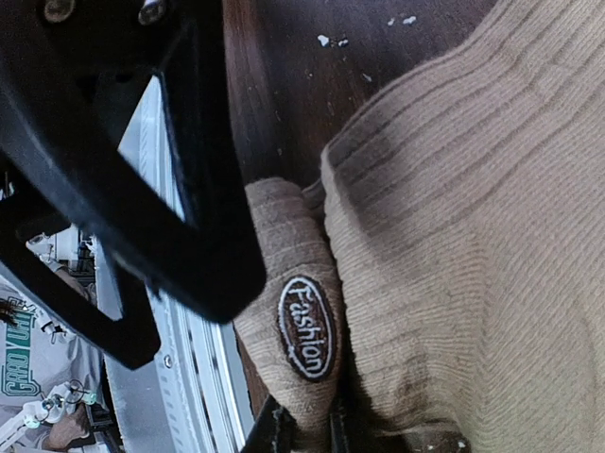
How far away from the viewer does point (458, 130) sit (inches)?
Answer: 2.7 in
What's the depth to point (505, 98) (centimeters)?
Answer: 6.2 cm
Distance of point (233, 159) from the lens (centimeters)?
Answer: 6.1 cm
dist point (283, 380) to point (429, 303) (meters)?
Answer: 0.040 m
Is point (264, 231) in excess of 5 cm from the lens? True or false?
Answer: True
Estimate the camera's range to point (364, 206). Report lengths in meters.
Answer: 0.083 m
